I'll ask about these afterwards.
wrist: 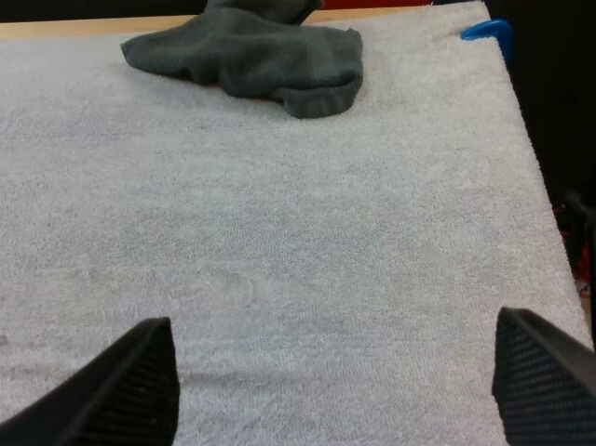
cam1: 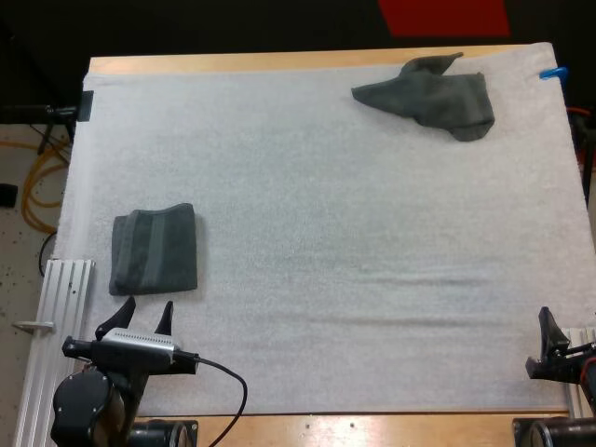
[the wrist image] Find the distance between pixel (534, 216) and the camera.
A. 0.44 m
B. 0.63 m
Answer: A
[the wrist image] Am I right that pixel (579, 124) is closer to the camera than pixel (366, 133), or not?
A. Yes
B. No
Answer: B
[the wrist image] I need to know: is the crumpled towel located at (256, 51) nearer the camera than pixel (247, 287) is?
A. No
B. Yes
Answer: A
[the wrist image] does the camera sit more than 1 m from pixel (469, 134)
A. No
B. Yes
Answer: A
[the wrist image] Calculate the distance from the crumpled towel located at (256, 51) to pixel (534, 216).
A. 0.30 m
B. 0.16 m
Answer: A
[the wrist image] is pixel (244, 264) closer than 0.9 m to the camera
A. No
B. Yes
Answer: B
